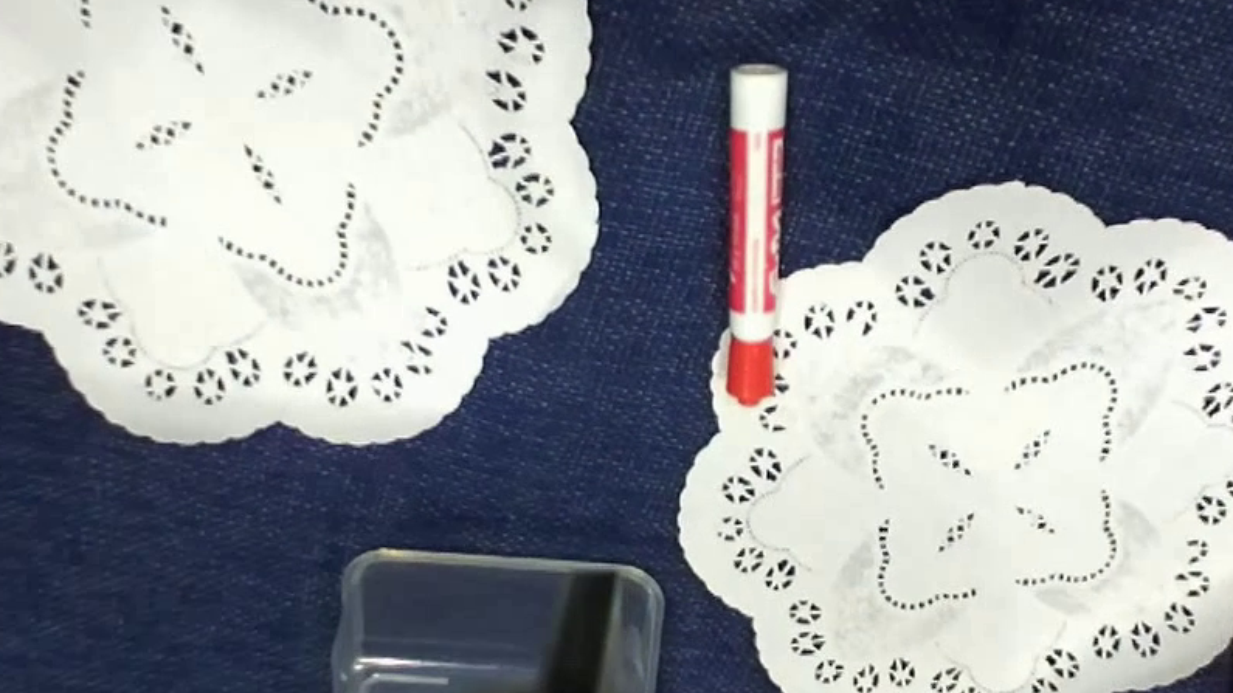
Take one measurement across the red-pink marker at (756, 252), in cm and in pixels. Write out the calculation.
True span ≈ 12.0 cm
Edge pixels: (755, 403), (759, 66)
Span in pixels = √((759 - 755)² + (403 - 66)²) = 337 px
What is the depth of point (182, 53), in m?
0.357
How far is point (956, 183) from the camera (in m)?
0.391
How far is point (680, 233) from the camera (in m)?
0.398
